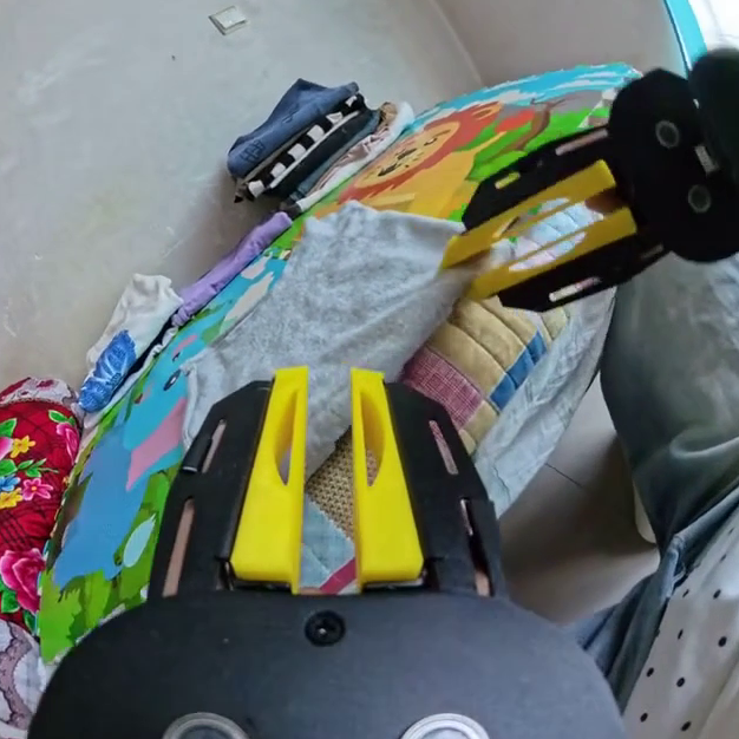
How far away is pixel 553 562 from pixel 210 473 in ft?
2.697

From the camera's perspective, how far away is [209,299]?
2.741 ft

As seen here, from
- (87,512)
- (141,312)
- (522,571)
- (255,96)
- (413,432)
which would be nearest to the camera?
(413,432)

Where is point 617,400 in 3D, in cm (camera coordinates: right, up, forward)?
(36.8, -4.6, 41.6)

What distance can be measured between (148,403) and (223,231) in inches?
31.87

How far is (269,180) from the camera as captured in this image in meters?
0.818

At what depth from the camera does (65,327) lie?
3.008 ft

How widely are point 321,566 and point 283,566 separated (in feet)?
0.795

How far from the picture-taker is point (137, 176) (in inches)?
34.68

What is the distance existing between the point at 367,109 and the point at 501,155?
25.07 inches

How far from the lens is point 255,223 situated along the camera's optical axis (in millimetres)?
1184

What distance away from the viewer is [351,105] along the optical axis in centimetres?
78.0

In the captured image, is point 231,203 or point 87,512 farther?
point 231,203

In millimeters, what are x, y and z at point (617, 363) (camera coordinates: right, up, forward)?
(359, 8, 407)

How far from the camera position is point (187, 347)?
68.2cm

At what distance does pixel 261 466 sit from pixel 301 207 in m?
0.964

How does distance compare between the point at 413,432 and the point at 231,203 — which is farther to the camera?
the point at 231,203

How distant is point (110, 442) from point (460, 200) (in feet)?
2.721

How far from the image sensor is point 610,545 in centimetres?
57.1

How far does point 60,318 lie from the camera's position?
0.896 m

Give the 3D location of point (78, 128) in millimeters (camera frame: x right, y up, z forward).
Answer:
(-1001, 862, 683)

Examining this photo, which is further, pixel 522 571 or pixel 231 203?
pixel 231 203

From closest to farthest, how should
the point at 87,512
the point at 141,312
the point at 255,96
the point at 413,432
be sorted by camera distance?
the point at 413,432, the point at 87,512, the point at 141,312, the point at 255,96
